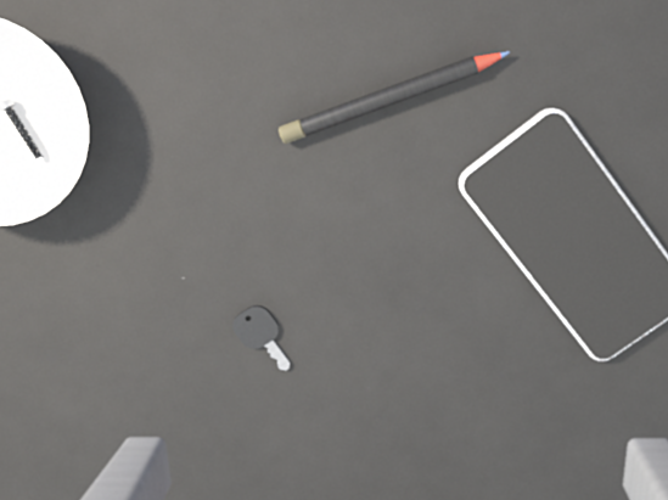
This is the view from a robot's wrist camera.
* **gripper move toward the bolt seen at <18, 127>:** Left: 8.6 inches, up: 0.1 inches, forward: 11.4 inches
* **Fingers up or down in cam image for the pen seen at <387, 96>:** Up
* **gripper advance to level with the pen seen at <387, 96>:** 11.9 inches
* **claw tip to the key seen at <259, 332> distance:** 13.2 inches
* **TCP lateral offset to the phone seen at <576, 235>:** Right: 4.6 inches
* **L/R of the spot at pixel <276, 226> w.r.t. gripper:** Left
